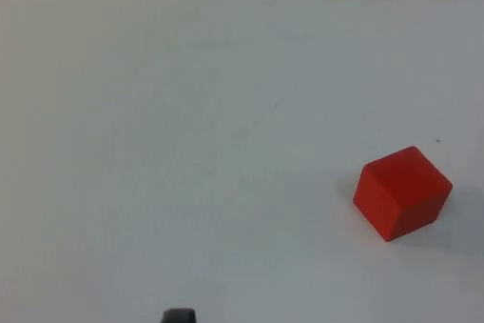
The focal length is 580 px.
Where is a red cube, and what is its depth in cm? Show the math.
Pixel: (401, 191)
Edge pixels: (370, 222), (430, 162)
Apparent size = √((430 − 370)² + (222 − 162)²) = 85 px
Actual size ≈ 6.6 cm
Distance = focal length × actual size / apparent size = 580 × 6.6 / 85 = 45.0 cm
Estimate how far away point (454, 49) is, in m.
0.639
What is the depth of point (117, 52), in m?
0.630
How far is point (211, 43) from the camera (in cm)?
64.3
